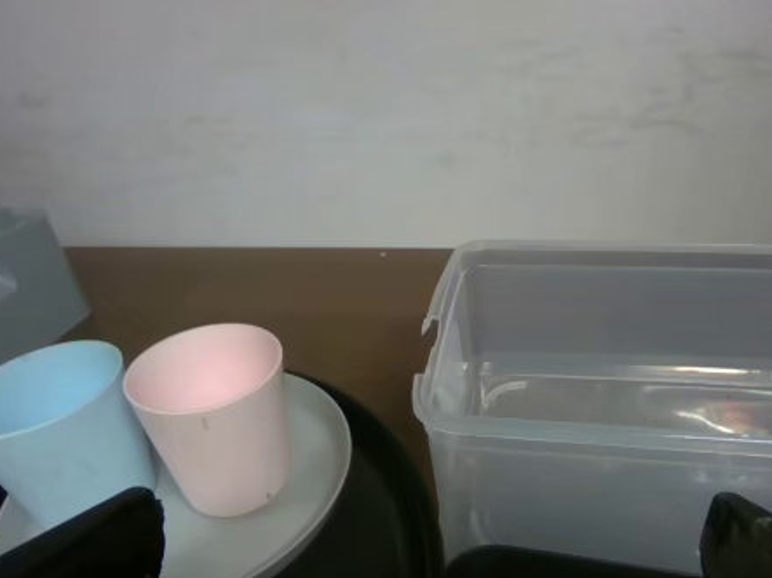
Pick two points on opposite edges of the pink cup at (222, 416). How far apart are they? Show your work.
Physical size: about 6.0 cm
Endpoints: (160, 450), (281, 385)
Size in pixels = sqrt((281 - 160)^2 + (450 - 385)^2) = 137 px
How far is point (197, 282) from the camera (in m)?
0.588
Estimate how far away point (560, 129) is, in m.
0.554
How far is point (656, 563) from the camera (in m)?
0.239
